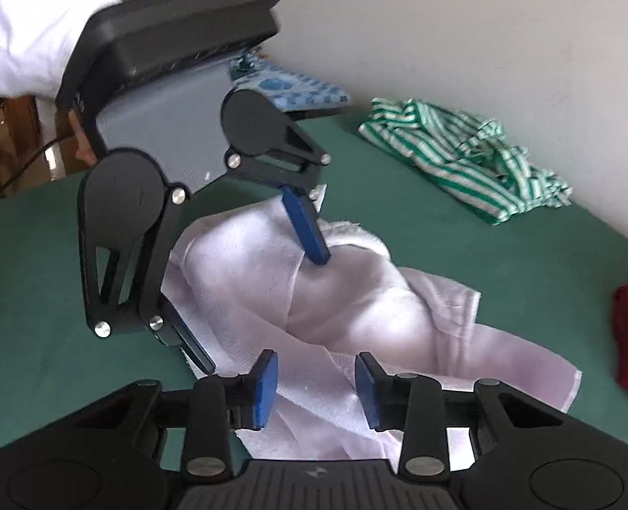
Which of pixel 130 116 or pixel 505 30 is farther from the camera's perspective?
pixel 505 30

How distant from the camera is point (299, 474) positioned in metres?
0.054

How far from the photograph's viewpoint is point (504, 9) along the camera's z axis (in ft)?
1.496

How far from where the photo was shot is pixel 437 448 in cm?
5.9

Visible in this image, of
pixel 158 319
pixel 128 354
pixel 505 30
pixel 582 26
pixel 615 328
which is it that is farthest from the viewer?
pixel 505 30

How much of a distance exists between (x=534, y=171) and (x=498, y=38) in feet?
0.825

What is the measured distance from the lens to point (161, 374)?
0.228m

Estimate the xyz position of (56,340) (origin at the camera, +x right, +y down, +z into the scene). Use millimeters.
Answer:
(-201, 64, 233)

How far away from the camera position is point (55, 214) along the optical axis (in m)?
0.349

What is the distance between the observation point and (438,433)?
0.212 ft

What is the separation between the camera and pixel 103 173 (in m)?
0.143

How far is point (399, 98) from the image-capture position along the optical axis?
70.5 cm

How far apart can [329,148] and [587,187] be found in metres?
0.417

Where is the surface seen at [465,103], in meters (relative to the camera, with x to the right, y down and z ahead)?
(0.274, -0.278, 0.596)

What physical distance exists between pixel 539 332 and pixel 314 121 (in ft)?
1.501

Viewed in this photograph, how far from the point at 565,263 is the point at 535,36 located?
371mm

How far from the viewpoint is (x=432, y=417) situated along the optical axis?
71 mm

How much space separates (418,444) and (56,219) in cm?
42.6

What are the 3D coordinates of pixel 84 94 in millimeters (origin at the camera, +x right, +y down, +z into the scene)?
(-98, -70, 126)

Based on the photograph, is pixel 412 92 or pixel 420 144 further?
pixel 412 92

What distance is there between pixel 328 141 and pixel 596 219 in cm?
44.8

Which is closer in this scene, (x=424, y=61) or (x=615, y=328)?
(x=615, y=328)

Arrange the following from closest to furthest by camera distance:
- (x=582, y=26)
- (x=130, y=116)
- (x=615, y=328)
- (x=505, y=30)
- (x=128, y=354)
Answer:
(x=130, y=116) < (x=128, y=354) < (x=615, y=328) < (x=582, y=26) < (x=505, y=30)
